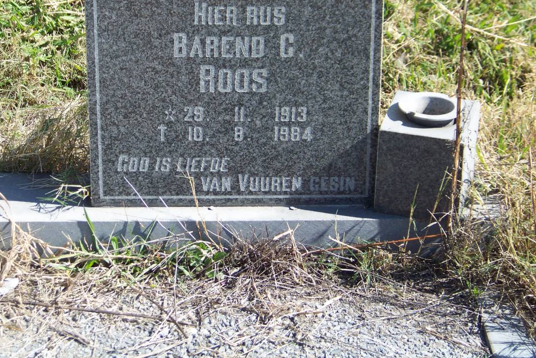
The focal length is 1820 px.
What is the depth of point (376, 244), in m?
3.15
